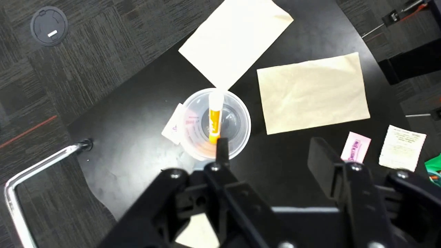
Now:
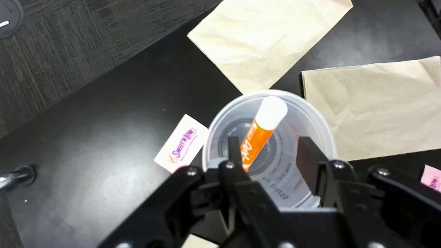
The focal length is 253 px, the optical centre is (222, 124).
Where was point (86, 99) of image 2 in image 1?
[118, 96]
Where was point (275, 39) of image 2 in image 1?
[237, 48]
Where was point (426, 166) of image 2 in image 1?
[350, 133]
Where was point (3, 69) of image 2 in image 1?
[56, 71]
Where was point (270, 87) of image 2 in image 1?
[236, 82]
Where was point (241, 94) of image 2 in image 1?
[214, 87]
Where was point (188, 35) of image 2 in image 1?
[178, 50]
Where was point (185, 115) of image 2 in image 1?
[179, 104]
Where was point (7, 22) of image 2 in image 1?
[56, 31]
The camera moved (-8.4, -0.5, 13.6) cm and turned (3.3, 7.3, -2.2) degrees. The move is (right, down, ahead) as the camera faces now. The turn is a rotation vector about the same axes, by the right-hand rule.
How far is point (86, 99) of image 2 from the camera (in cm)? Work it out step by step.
In image 1: (118, 96)
Lens distortion: small
Corrected for the turn = (118, 96) rotated by (-3.3, -7.3, 2.2) degrees = (80, 105)
Shift in x = 80 − 86 = -6 px, too small to triangulate
Depth by eye ≈ 27.4 cm
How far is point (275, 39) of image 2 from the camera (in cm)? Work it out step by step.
In image 1: (237, 48)
Lens distortion: small
Corrected for the turn = (237, 48) rotated by (-3.3, -7.3, 2.2) degrees = (207, 64)
Shift in x = 207 − 275 = -68 px
Pixels from centre = 207 − 222 = -15 px
Depth = (focal length × move right − pixels from centre × move ahead) / shift = (253 × (-8.4) − (-15) × 13.6) / (-68) = (-2125.2 − (-204)) / (-68) = -1921.2 / (-68) = 28.3 cm
